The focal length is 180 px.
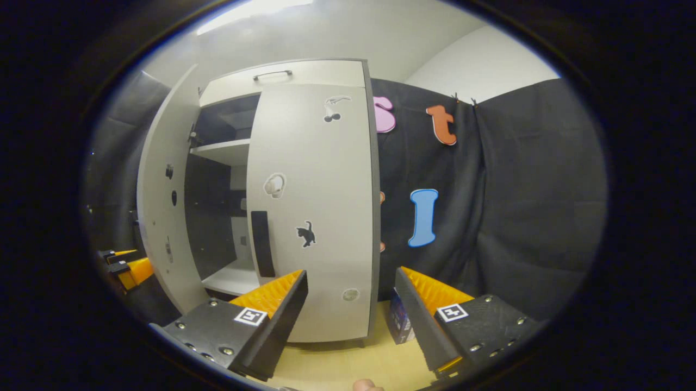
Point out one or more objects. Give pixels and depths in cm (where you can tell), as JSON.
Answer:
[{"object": "pale wooden bench", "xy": [337, 364]}, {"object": "cabinet", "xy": [304, 73], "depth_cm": 34.1}]

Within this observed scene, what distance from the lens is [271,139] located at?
1.058 feet

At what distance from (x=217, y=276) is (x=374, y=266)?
1.624ft

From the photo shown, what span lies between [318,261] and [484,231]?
0.908 metres

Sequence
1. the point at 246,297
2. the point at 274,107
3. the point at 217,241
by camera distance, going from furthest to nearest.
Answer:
1. the point at 217,241
2. the point at 274,107
3. the point at 246,297

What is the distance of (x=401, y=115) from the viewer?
2.293 feet

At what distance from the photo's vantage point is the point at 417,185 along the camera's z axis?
2.412 ft

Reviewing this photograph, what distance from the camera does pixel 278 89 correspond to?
1.048ft

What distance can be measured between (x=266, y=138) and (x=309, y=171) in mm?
127

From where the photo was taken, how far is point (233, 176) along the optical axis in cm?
56.1

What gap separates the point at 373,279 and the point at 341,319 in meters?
0.170

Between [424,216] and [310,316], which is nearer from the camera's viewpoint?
[310,316]

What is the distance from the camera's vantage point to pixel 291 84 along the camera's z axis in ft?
1.095

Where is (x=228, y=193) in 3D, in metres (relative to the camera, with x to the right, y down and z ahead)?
(-0.457, -0.024, 0.544)

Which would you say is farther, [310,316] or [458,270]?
[458,270]

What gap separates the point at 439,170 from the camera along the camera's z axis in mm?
739

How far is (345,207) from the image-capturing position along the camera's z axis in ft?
1.165

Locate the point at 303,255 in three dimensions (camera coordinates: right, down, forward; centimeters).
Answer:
(-9.6, 13.5, 34.2)
